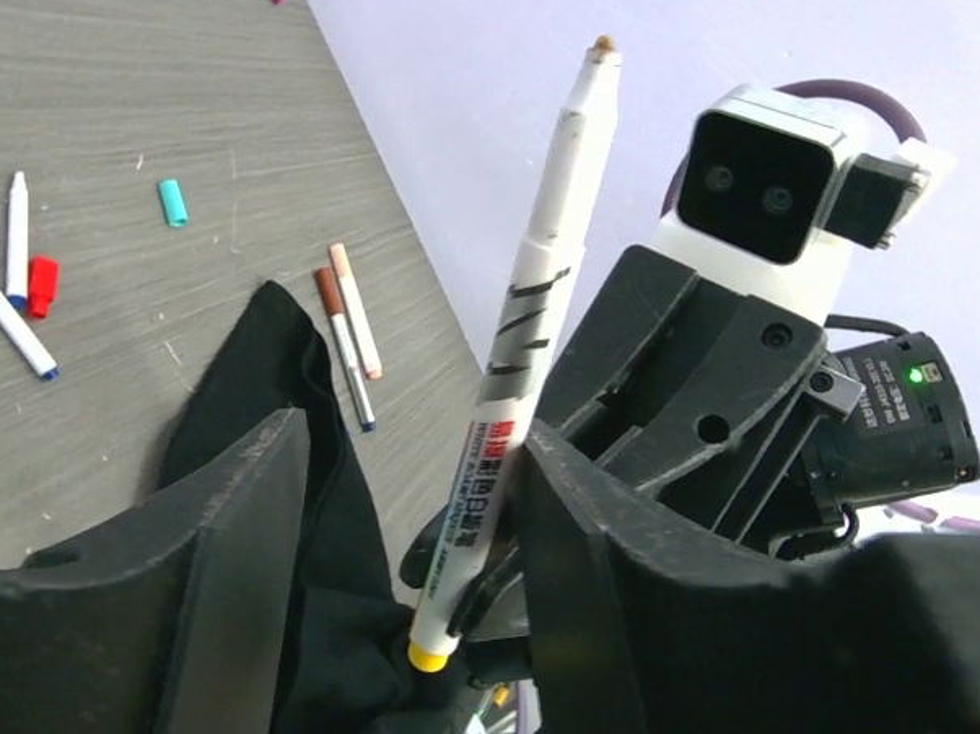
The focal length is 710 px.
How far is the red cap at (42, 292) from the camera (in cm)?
40.2
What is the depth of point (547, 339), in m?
0.116
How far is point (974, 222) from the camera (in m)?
0.584
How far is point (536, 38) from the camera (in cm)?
68.9
